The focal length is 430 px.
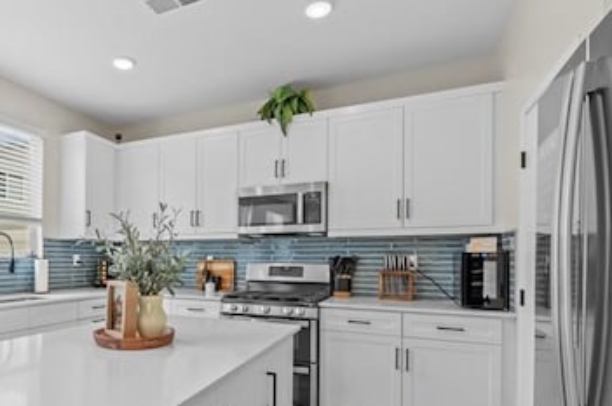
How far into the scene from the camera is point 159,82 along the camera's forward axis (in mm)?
3739

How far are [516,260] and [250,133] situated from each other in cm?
226

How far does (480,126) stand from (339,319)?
5.51ft

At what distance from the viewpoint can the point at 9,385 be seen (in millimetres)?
948

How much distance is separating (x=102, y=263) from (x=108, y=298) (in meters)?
3.20

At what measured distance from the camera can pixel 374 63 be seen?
3.75 m

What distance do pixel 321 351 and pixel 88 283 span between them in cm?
267

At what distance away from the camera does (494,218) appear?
3.33 m

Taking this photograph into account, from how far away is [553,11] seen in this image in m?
2.43

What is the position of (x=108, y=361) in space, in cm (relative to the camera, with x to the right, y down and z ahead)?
(-64, 52, 126)

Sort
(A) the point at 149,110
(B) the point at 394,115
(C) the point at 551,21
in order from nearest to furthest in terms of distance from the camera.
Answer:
(C) the point at 551,21 < (B) the point at 394,115 < (A) the point at 149,110

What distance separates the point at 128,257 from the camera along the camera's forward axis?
1.47 meters

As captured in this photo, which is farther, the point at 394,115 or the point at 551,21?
the point at 394,115

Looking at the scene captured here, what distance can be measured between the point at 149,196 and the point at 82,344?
2918mm

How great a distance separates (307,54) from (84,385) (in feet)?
9.85

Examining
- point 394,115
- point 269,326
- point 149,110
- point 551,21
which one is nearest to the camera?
point 269,326

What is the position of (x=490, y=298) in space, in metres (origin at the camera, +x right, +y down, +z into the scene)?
(1.14, 0.65, 3.11)

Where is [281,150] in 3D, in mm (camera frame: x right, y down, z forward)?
(-263, -441, 3865)

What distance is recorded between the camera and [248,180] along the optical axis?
393cm

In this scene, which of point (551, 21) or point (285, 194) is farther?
point (285, 194)

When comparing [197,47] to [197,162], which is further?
[197,162]

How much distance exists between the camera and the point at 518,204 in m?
2.90

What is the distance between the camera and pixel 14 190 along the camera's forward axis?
11.3 feet
